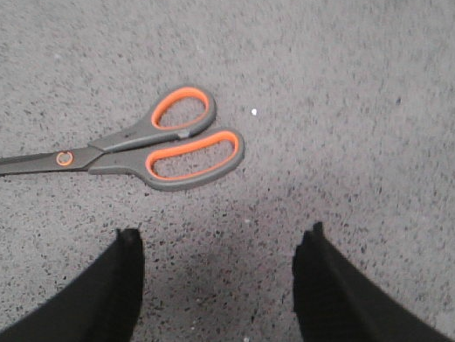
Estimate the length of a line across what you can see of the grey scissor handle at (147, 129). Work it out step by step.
Physical size ≈ 8.4 cm
Edges: (105, 151), (212, 97)
Apparent size = √((212 - 105)² + (151 - 97)²) = 120 px
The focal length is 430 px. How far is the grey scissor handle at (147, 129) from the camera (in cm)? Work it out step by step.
Depth = focal length × physical size / apparent size = 430 × 8.4 / 120 = 30.1 cm
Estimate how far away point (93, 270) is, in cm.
8.9
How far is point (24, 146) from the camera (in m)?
0.304
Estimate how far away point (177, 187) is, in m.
0.287
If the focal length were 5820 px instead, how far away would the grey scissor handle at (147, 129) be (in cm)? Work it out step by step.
Depth = focal length × physical size / apparent size = 5820 × 8.4 / 120 = 407.4 cm
